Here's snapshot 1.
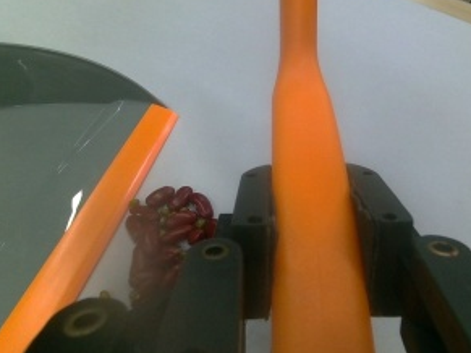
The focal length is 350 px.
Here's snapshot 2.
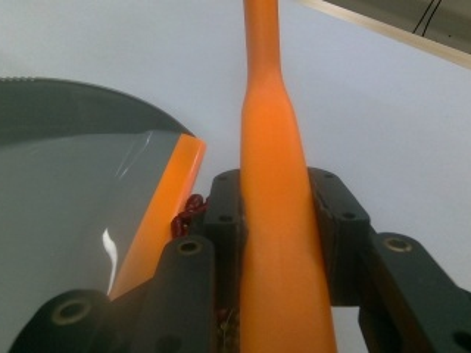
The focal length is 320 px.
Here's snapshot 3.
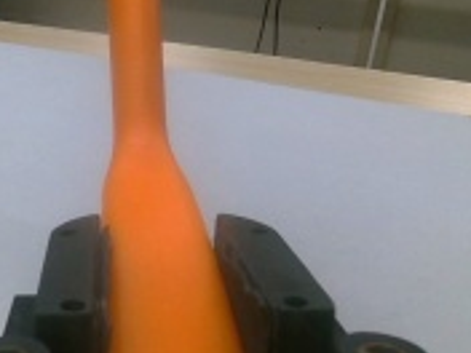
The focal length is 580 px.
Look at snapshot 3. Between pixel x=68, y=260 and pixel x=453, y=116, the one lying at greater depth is pixel x=453, y=116.
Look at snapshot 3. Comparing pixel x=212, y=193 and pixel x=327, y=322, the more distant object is pixel x=212, y=193.
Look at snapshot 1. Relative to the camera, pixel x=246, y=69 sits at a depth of 24.9 cm.
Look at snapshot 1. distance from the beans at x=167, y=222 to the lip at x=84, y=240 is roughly 3.6 cm
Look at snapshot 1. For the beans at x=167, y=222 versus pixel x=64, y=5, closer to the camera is the beans at x=167, y=222.
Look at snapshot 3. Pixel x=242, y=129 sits 32.8 cm from the camera.
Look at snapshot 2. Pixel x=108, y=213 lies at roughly 16.3 cm from the camera.
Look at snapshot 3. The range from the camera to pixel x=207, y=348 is 8.4 cm.
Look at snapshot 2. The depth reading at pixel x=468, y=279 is 15.3 cm.
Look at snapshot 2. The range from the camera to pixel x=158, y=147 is 19.8 cm.
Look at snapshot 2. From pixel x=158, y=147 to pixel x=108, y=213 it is 5.4 cm.
